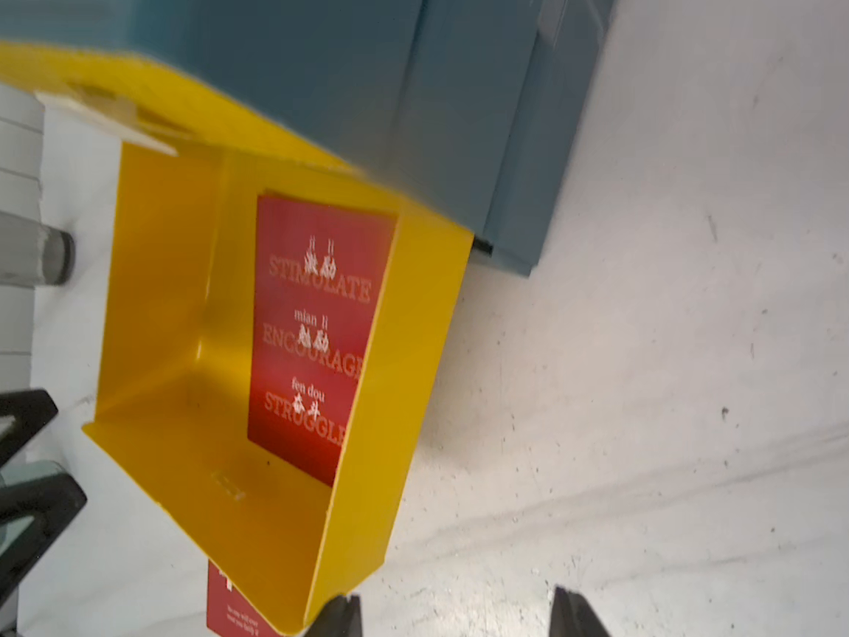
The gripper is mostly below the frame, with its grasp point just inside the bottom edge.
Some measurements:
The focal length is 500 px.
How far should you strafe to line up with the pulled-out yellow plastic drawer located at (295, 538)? Probably 3.2 inches left.
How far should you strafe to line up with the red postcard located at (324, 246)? Probably 2.8 inches left.
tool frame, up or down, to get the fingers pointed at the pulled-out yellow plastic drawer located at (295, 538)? Move the gripper down.
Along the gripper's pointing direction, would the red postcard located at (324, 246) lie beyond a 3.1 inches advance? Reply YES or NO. YES.
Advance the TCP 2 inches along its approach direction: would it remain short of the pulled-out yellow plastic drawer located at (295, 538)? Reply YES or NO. YES.
